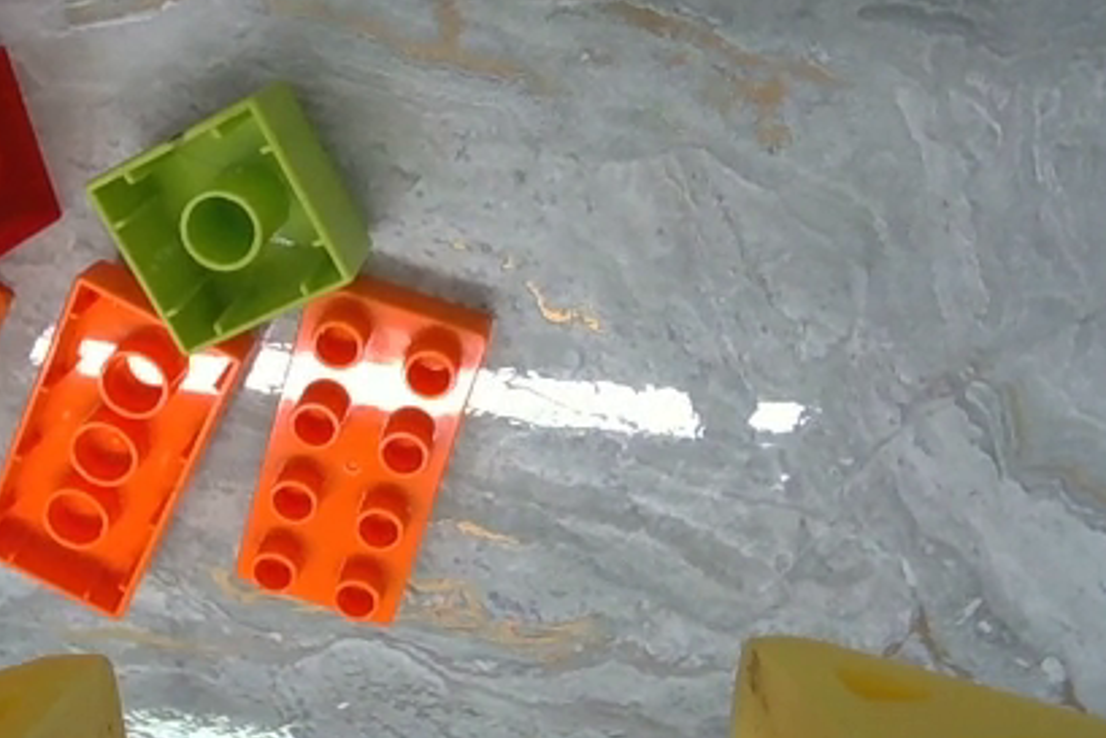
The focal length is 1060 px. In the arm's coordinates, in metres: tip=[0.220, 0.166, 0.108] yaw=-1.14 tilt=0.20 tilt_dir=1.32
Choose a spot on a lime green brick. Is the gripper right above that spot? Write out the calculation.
Lime green brick: at (228, 217)
Spot straight below the gripper: (507, 329)
Error right in the image ≈ -0.043 m
Error up in the image ≈ 0.023 m
Image right, in the arm's axes = (cos(yaw), sin(yaw)) = (cos(-1.14), sin(-1.14)) = (0.418, -0.909)
Image up, in the arm's axes = (-sin(yaw), cos(yaw)) = (0.909, 0.418)
Move = error right × image right + error up × image up = -0.043 × (0.418, -0.909) + 0.023 × (0.909, 0.418) = (0.003, 0.049) m
Goal = tip + move = (0.220, 0.166) + (0.003, 0.049) = (0.223, 0.215) m
Length of the move = √(0.003² + 0.049²) = 0.049 m
Lined up (within 0.02 m)? 0.049 ≥ 0.02, so no
